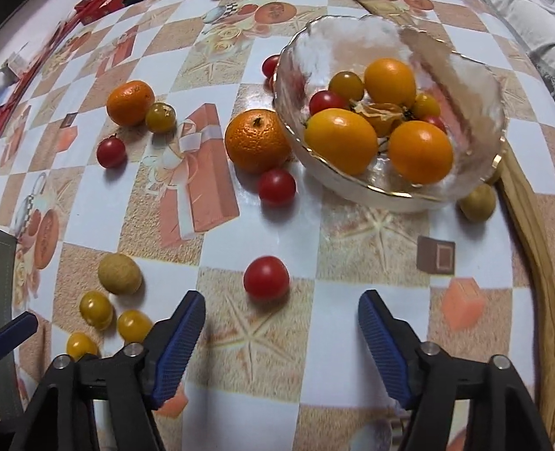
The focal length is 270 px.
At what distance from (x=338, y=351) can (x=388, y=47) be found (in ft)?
0.606

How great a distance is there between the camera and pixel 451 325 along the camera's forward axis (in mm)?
116

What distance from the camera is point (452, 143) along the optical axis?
13.9 centimetres

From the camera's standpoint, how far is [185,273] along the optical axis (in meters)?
0.144

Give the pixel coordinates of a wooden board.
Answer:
(537,243)

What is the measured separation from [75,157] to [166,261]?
0.150 metres

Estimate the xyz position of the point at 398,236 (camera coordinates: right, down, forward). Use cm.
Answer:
(6.5, 0.6, 13.5)

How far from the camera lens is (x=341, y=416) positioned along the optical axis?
0.110 m

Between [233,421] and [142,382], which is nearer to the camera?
[142,382]

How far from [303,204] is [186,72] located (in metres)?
0.159

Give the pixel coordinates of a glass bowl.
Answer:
[480,103]

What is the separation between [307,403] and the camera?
11.5cm

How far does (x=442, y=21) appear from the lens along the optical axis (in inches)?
7.33

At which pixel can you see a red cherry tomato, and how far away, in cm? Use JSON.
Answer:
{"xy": [266, 278], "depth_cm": 12.0}

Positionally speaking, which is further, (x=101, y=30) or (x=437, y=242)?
(x=101, y=30)

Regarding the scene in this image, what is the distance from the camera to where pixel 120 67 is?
0.221 m

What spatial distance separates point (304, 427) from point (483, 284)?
127 mm

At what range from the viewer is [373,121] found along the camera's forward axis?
0.128 metres

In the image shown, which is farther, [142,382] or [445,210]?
[445,210]

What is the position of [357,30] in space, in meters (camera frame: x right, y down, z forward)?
(0.050, -0.122, 0.130)
